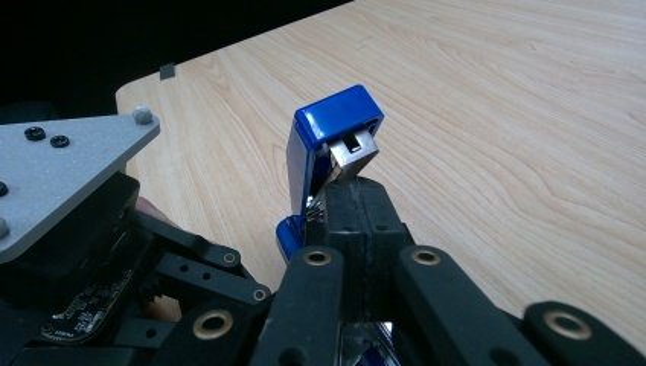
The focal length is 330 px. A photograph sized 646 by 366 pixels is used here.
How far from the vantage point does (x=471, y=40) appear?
37.6 cm

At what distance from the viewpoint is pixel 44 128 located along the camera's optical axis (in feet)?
0.311

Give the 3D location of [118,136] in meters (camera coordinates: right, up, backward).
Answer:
(-0.061, 0.014, -0.099)

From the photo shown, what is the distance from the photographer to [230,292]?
0.438ft

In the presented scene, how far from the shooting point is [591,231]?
184mm

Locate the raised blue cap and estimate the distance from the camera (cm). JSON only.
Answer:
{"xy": [342, 115], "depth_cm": 9.9}

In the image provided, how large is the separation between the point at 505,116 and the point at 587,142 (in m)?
0.059

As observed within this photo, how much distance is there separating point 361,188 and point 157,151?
0.889 ft

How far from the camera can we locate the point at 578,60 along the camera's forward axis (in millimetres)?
310

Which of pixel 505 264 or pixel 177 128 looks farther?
pixel 177 128

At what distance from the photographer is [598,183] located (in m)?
0.206

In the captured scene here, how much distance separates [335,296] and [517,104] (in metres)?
0.285

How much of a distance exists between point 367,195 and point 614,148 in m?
0.224

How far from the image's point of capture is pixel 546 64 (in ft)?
1.029

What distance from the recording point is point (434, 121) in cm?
28.1

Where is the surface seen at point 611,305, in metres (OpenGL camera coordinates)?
(0.137, -0.058, -0.156)

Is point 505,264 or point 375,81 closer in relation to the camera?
point 505,264

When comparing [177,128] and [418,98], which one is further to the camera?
[177,128]
